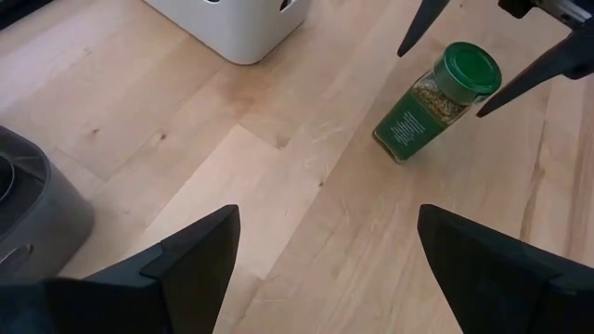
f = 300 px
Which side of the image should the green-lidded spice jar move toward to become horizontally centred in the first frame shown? Left
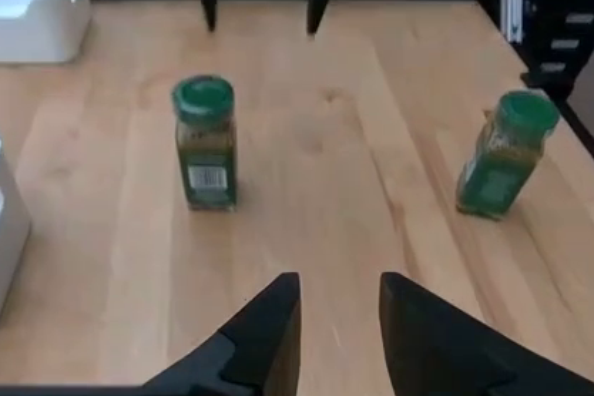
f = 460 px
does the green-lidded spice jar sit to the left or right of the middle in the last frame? Left
